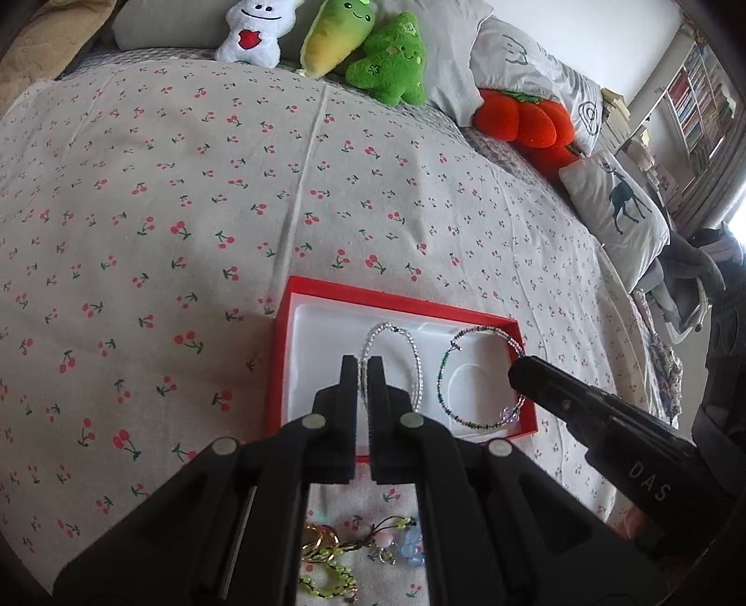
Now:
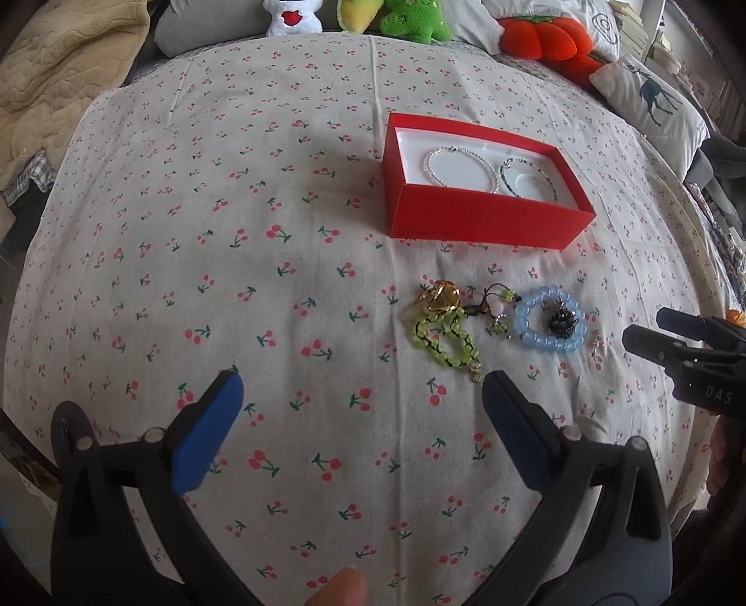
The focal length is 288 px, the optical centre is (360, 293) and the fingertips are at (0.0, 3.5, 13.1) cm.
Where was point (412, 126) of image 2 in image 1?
[320, 293]
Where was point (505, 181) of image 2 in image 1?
[439, 386]
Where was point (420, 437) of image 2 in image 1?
out of view
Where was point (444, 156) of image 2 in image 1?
[356, 342]
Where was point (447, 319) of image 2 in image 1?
[323, 553]
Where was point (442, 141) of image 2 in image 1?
[362, 315]
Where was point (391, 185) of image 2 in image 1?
[273, 389]
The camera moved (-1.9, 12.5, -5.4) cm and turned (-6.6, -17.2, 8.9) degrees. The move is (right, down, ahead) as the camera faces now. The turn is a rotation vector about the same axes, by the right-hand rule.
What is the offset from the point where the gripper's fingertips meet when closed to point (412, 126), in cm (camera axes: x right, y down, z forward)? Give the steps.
Same point in image 1: (320, 293)
Lens distortion: too large to triangulate
Estimated depth ≈ 21.2 cm
Right of the camera ≈ 4.4 cm
Down from the camera ≈ -14.3 cm
Offset = (right, down, depth) − fingertips = (4.4, -14.3, 21.2) − (0.0, 3.5, 13.1) = (4.4, -17.8, 8.1) cm
Between the fingers? no
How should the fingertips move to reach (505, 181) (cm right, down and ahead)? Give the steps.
Same point in image 1: (439, 386)
Lens distortion: too large to triangulate
Estimated depth ≈ 20.4 cm
Right of the camera ≈ 12.1 cm
Down from the camera ≈ -9.4 cm
Offset = (right, down, depth) − fingertips = (12.1, -9.4, 20.4) − (0.0, 3.5, 13.1) = (12.1, -12.9, 7.3) cm
Between the fingers? no
